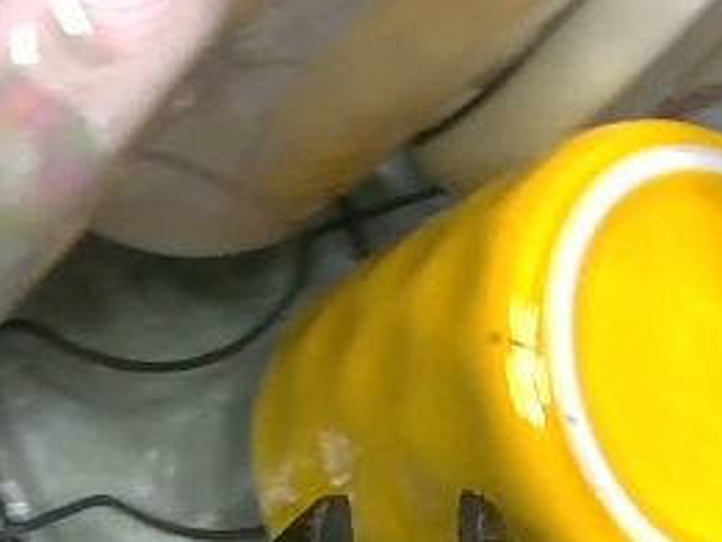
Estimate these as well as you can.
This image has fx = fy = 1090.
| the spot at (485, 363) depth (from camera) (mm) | 142 |
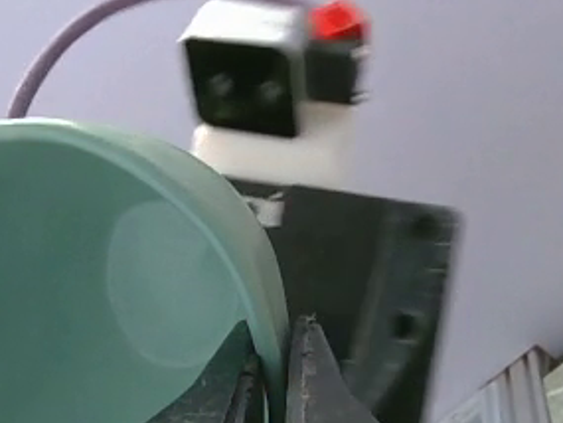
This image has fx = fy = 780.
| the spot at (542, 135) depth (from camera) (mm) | 795 |
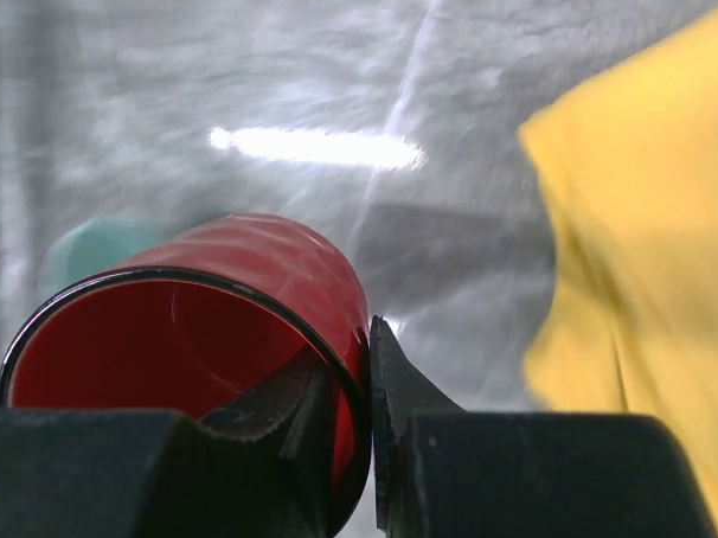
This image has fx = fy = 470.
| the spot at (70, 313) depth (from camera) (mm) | 123 |
